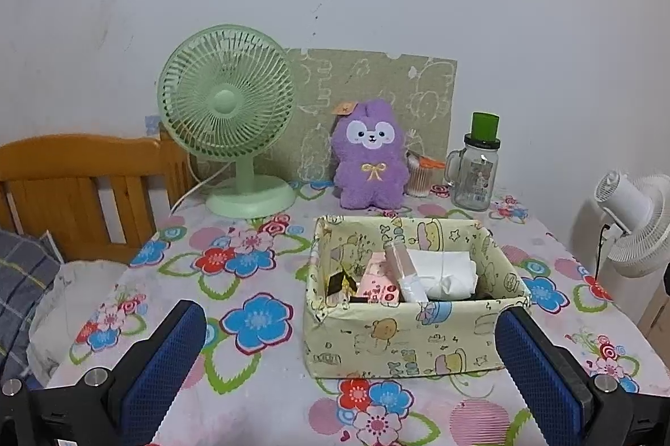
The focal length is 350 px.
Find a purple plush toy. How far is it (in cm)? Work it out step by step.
Position in the image: (371, 157)
Edges: (336, 158), (405, 153)
Size in the image = √((405 - 336)² + (158 - 153)²) = 69 px
Actual size ≈ 12.9 cm
Depth = focal length · actual size / size in the image = 350 · 12.9 / 69 = 65.4 cm
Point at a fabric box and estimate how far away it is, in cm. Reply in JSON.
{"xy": [402, 335], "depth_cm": 26.7}
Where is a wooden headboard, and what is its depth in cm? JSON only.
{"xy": [62, 182], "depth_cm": 68.5}
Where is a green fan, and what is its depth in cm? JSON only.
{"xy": [232, 143], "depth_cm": 50.4}
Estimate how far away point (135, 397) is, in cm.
6.2
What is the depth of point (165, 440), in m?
0.215
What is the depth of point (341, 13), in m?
0.622
